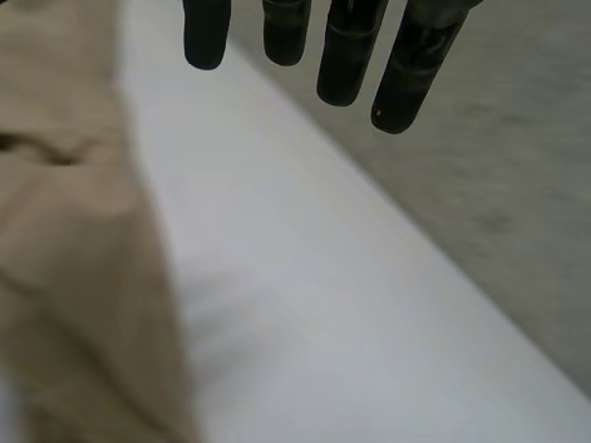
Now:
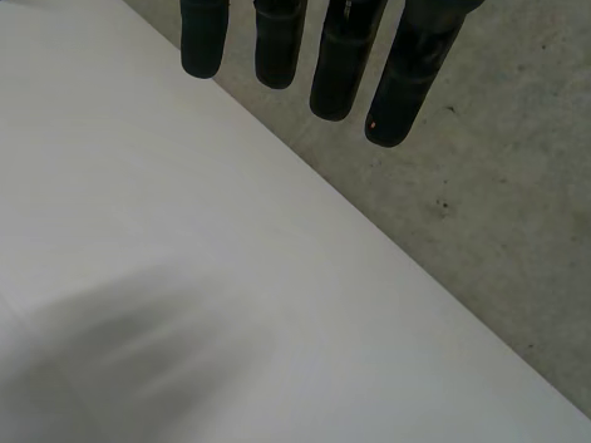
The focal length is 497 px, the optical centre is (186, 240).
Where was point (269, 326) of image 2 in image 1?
[300, 335]
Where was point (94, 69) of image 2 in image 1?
[150, 70]
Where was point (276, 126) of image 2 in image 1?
[330, 128]
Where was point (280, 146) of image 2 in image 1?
[332, 149]
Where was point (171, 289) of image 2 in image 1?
[206, 292]
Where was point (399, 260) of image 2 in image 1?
[448, 273]
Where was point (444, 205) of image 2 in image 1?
[501, 219]
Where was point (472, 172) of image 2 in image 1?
[534, 187]
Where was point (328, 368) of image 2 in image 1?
[357, 380]
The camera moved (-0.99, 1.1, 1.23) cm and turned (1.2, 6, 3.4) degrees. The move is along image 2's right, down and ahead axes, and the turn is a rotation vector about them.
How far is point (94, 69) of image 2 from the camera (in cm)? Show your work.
Same point in image 1: (150, 70)
Lens distortion: small
Corrected for the turn = (150, 70) rotated by (-1.2, -6, -3.4) degrees = (88, 83)
Shift in y = 83 - 69 = 14 px
Pixels from centre = 83 - 240 = -157 px
Depth = (focal length * move down - pixels from centre * move ahead) / shift = (497 * 1.1 - (-157) * 1.23) / 14 = (546.7 - (-193.11)) / 14 = 739.81 / 14 = 52.8 cm
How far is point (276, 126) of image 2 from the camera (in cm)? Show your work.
Same point in image 1: (330, 128)
Lens distortion: small
Corrected for the turn = (330, 128) rotated by (-1.2, -6, -3.4) degrees = (268, 135)
Shift in y = 135 - 126 = 9 px, too small to triangulate
Estimated depth ≈ 72.6 cm
